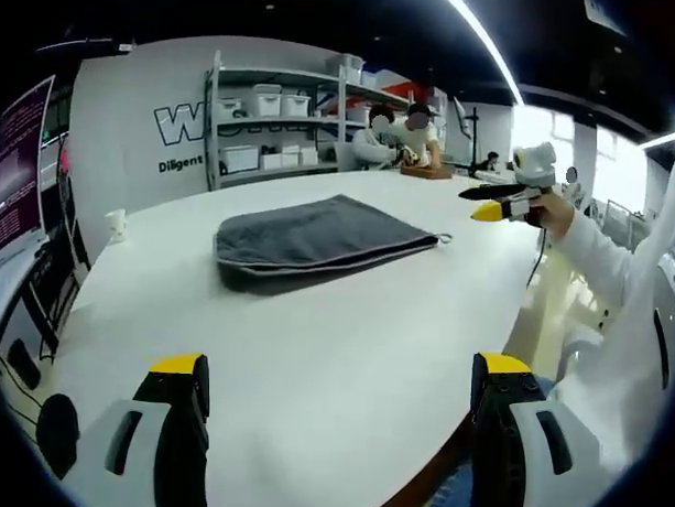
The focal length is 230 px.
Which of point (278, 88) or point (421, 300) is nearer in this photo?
point (421, 300)

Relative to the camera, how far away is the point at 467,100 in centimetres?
450.0

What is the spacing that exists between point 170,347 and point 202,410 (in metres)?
0.161

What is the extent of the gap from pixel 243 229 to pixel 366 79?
3247 millimetres

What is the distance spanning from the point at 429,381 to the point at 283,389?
0.391 ft

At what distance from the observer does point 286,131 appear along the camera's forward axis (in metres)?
2.749

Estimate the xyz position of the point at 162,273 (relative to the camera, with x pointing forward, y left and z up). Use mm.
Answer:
(305, 290, -33)

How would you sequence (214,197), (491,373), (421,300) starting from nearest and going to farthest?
(491,373) < (421,300) < (214,197)

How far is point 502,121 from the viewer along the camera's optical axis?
407.8 cm

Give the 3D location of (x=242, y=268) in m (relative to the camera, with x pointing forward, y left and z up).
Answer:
(0.269, 0.116, -0.018)

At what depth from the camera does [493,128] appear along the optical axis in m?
4.338

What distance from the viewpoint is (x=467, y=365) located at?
17.1 cm

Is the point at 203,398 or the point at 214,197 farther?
the point at 214,197

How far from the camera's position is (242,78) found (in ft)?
6.022

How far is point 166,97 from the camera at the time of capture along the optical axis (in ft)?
5.200

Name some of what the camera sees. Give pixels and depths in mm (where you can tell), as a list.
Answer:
- round white table (311, 365): 182 mm
- screen (19, 172)
- dark grey folded towel (311, 238): 401 mm
- paper cup (116, 224)

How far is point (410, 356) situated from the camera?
0.618 ft

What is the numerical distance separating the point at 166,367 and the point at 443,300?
0.279m
